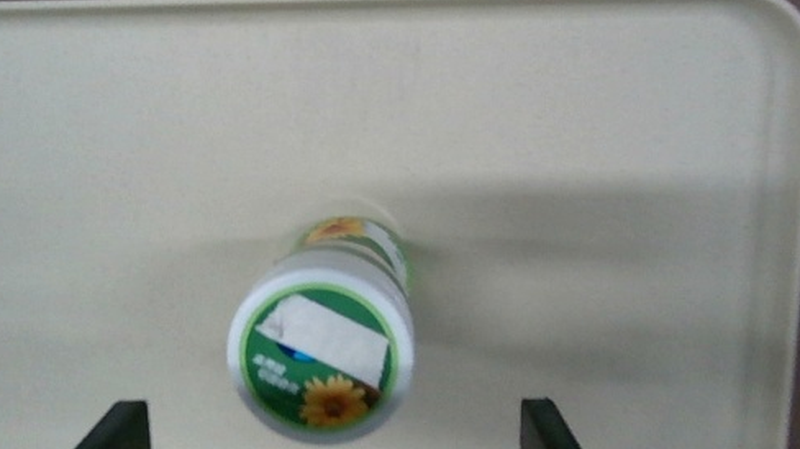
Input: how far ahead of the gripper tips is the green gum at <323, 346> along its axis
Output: 1.5 cm.
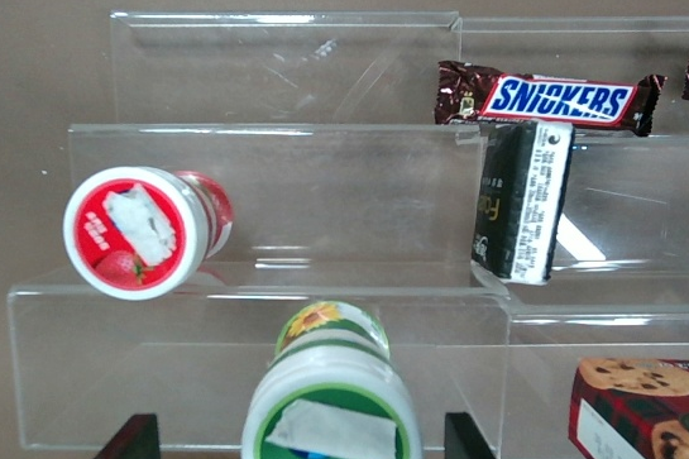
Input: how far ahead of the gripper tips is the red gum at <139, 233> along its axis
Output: 4.7 cm.
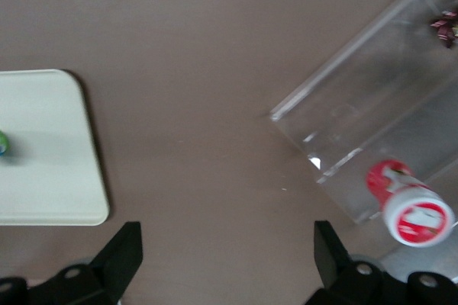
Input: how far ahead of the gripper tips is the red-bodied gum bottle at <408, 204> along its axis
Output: 10.5 cm.
